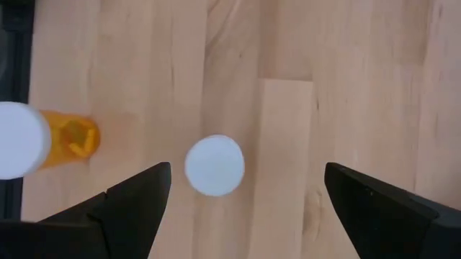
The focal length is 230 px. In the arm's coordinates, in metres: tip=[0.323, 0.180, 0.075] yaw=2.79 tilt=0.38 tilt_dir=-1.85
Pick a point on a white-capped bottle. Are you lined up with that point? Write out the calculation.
White-capped bottle: pixel (215, 165)
Where the gripper would land: (249, 165)
Error right in the image ≈ -0.018 m
Error up in the image ≈ 0.001 m
Image right, in the arm's axes = (cos(yaw), sin(yaw)) = (cos(2.79), sin(2.79)) = (-0.939, 0.344)
Image up, in the arm's axes = (-sin(yaw), cos(yaw)) = (-0.344, -0.939)
Move = error right * image right + error up * image up = -0.018 * (-0.939, 0.344) + 0.001 * (-0.344, -0.939) = (0.017, -0.007) m
Goal = tip + move = (0.323, 0.180) + (0.017, -0.007) = (0.340, 0.173) m
Distance to move = sqrt(0.017^2 + (-0.007)^2) = 0.018 m
Lined up (within 0.02 m)? 0.018 < 0.02, so yes
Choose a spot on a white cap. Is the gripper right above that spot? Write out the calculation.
White cap: pixel (43, 140)
Where the gripper would land: (249, 165)
Error right in the image ≈ -0.118 m
Error up in the image ≈ 0.014 m
Image right, in the arm's axes = (cos(yaw), sin(yaw)) = (cos(2.79), sin(2.79)) = (-0.939, 0.344)
Image up, in the arm's axes = (-sin(yaw), cos(yaw)) = (-0.344, -0.939)
Move = error right * image right + error up * image up = -0.118 * (-0.939, 0.344) + 0.014 * (-0.344, -0.939) = (0.106, -0.054) m
Goal = tip + move = (0.323, 0.180) + (0.106, -0.054) = (0.429, 0.126) m
Distance to move = sqrt(0.106^2 + (-0.054)^2) = 0.119 m
Lined up (within 0.02 m)? 0.119 >= 0.02, so no
